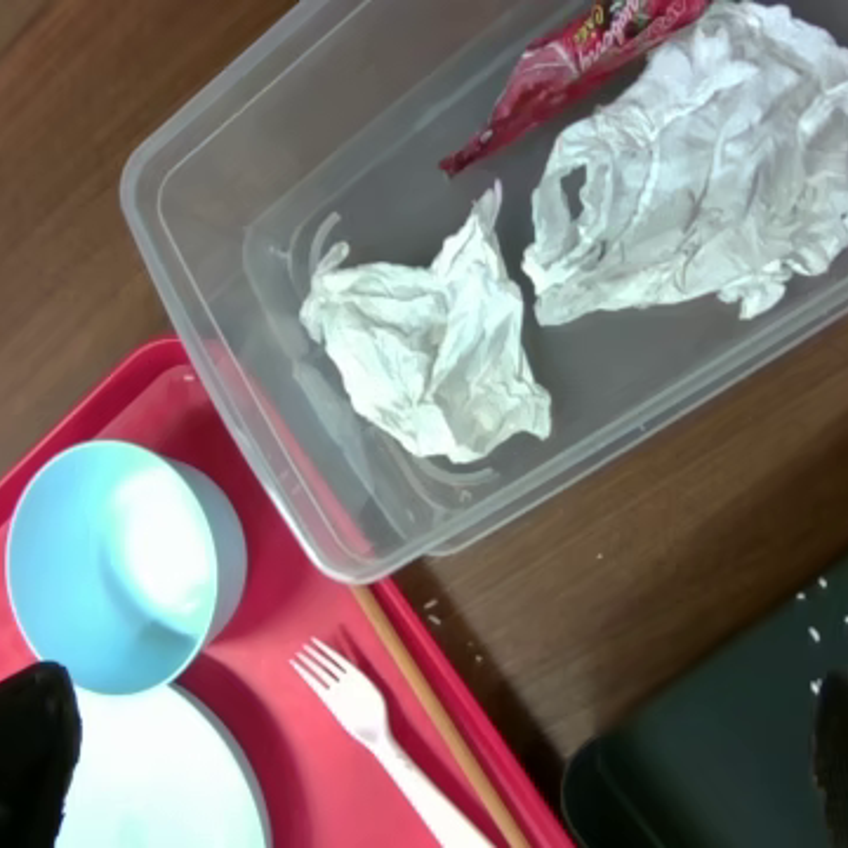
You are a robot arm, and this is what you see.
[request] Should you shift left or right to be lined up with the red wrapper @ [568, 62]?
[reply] Right
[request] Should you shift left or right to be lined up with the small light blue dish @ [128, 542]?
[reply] Left
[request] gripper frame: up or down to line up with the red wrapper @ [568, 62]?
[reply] Up
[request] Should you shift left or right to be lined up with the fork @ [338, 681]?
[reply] Left
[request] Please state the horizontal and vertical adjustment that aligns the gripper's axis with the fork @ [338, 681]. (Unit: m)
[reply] Left by 0.051 metres and down by 0.190 metres
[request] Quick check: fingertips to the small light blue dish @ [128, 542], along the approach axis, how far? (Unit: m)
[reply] ~0.264 metres
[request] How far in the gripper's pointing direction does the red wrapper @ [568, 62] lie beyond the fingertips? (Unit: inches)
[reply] ~11.0 inches
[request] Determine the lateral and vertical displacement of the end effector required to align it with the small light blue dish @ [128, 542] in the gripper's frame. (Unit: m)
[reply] Left by 0.166 metres and down by 0.152 metres
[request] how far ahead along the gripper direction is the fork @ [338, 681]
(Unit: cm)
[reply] ~20.5 centimetres
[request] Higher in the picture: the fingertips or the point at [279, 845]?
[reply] The fingertips
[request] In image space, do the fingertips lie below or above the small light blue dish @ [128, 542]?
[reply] Below
